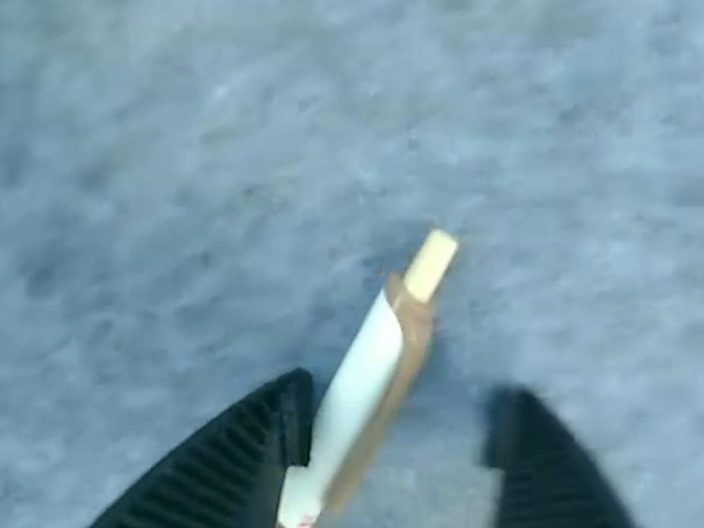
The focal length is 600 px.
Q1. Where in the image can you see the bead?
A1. No bead visible

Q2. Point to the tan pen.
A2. 371,357

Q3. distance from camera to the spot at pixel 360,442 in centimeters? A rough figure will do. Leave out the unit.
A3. 12

